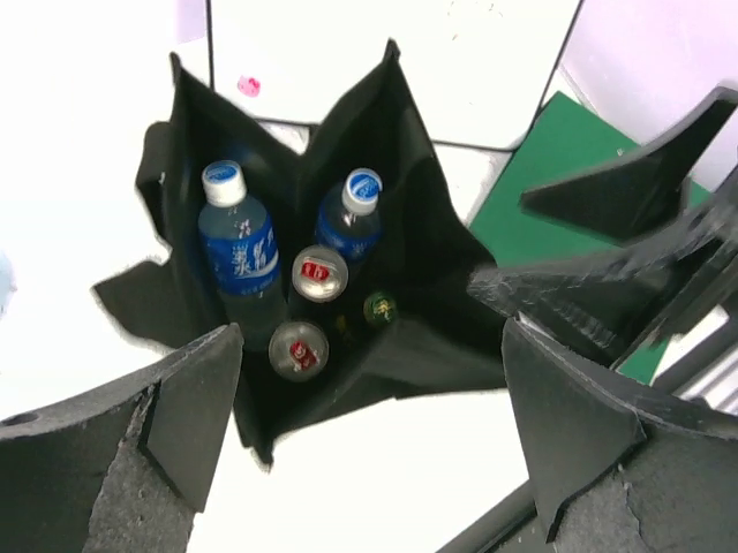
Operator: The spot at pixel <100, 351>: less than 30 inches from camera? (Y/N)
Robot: Y.
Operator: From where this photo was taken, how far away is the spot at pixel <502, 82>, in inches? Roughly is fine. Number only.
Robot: 22
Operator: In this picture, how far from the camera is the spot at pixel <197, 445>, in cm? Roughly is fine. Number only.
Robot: 11
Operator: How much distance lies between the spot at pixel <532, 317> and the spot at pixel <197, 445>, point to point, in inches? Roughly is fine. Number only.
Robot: 7
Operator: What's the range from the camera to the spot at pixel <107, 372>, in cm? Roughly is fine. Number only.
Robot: 47
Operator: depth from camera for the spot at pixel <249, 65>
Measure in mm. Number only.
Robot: 525
